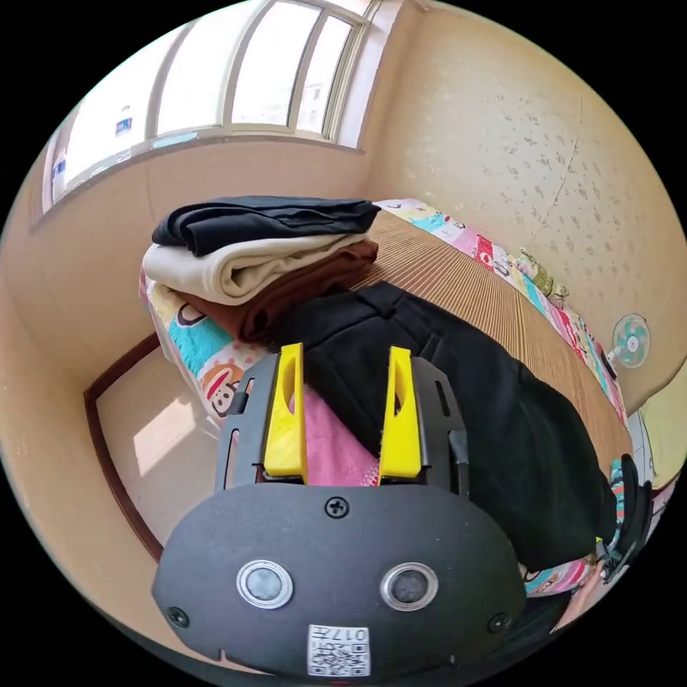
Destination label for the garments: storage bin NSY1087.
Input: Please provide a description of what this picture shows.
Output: A gripper is positioned over a bed with a ribbed mat and a colourful patterned cover, on which clothing has been placed, in a room with a large window and a small fan.
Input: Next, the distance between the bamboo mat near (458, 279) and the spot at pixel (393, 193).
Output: ~120.3 cm
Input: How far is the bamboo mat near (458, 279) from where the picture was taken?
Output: ~49.9 cm
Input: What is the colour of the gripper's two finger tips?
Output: The gripper's two finger tips are yellow.
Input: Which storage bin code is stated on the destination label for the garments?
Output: The stated storage bin code is NSY1087.
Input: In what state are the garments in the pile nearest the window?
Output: Folded and stacked
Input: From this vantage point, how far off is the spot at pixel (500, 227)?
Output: ~92.2 cm
